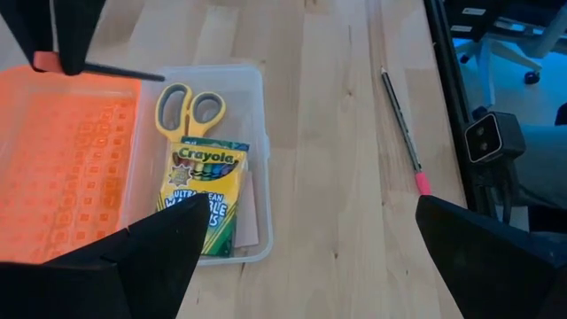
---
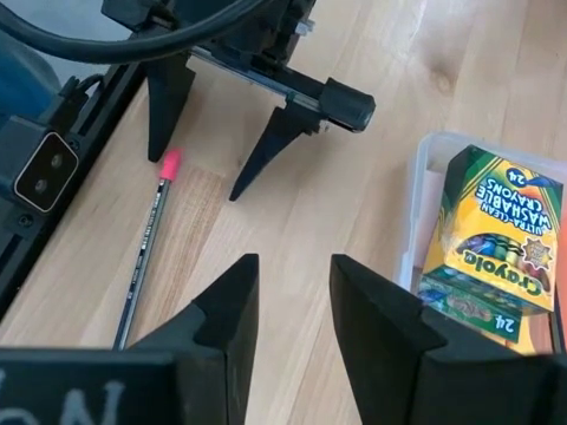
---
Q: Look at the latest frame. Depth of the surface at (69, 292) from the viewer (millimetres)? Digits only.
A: 241
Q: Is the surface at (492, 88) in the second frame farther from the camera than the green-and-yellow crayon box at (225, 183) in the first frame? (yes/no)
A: Yes.
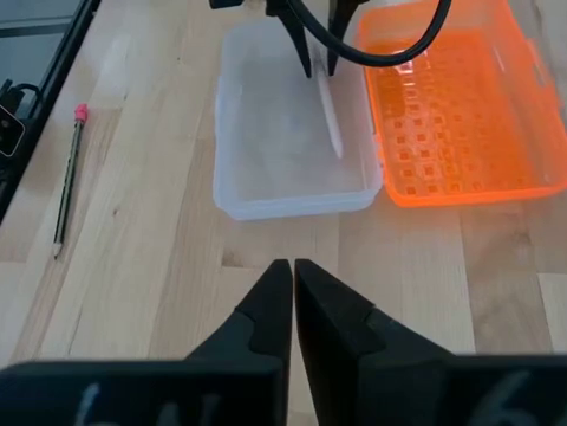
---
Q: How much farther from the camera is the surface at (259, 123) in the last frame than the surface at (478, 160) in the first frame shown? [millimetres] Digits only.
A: 70
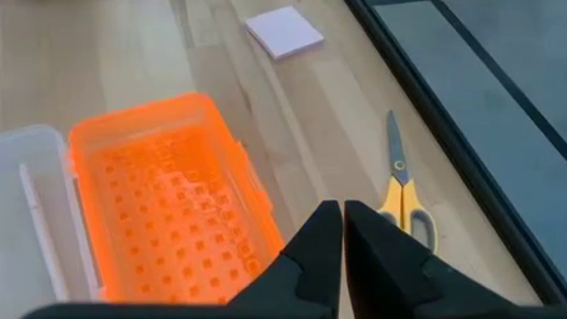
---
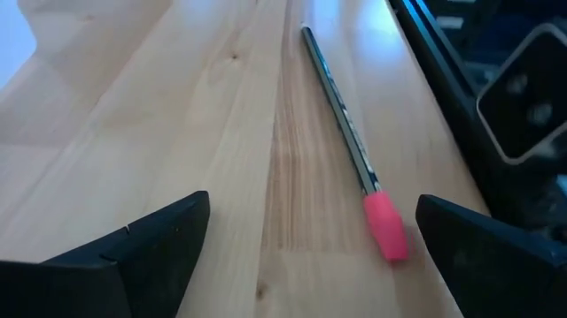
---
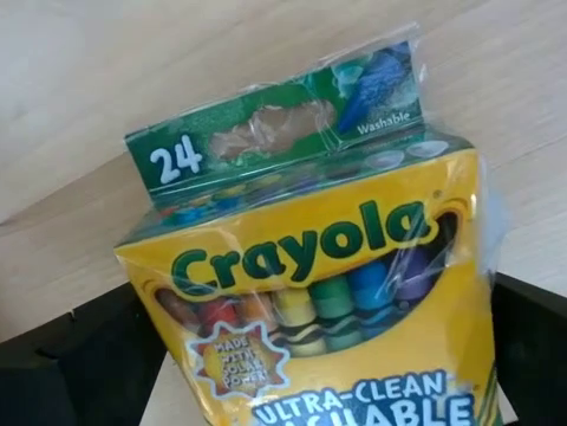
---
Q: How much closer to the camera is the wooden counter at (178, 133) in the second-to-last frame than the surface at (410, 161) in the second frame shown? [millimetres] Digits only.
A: 172
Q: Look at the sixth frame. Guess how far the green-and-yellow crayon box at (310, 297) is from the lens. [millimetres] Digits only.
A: 78
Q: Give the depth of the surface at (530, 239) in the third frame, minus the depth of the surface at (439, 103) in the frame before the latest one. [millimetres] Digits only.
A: 119
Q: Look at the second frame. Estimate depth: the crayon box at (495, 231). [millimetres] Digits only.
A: 257
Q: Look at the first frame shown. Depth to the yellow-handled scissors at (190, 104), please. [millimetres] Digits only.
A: 333
